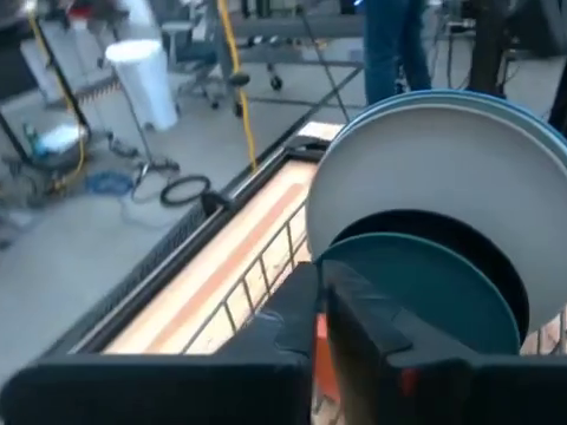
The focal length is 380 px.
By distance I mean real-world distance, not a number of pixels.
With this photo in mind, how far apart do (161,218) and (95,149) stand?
1299 mm

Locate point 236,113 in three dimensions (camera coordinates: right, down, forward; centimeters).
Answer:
(-40.8, -86.5, 336.4)

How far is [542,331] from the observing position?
0.463m

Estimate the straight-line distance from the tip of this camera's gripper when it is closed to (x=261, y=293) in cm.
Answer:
47.8

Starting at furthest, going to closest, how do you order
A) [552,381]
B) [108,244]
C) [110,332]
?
[108,244] → [110,332] → [552,381]

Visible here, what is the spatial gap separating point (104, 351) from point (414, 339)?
0.560m

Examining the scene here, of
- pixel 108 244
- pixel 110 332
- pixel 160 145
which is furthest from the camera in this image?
pixel 160 145

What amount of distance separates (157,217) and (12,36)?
127.7 centimetres

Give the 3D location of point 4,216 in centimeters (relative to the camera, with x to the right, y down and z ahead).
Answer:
(-180.5, 2.6, 246.2)

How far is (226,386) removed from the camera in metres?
0.036

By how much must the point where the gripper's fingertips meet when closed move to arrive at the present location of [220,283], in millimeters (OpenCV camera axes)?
(-110, 92, 494)

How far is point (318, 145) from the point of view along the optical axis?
0.899 meters

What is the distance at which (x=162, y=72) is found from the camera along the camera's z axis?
3.153 meters

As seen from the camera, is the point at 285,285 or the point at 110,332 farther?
the point at 110,332

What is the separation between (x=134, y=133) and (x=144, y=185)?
85.4 centimetres

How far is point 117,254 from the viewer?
6.776 ft

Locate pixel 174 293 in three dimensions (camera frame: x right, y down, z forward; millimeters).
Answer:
(-171, 127, 599)

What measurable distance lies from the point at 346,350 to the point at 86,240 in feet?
7.872

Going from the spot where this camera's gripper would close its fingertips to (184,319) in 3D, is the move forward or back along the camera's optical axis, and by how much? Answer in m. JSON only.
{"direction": "forward", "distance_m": 0.446}

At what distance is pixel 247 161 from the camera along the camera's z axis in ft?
8.796

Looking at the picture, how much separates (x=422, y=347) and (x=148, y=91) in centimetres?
338.5

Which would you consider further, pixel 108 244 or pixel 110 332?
pixel 108 244

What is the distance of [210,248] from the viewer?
26.56 inches

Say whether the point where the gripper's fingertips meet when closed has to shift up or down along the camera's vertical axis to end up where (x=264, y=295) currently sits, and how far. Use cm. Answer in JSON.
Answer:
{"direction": "down", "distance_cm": 10.4}

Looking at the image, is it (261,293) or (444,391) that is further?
(261,293)

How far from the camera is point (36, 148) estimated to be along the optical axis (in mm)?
2701

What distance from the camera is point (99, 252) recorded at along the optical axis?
2090 millimetres
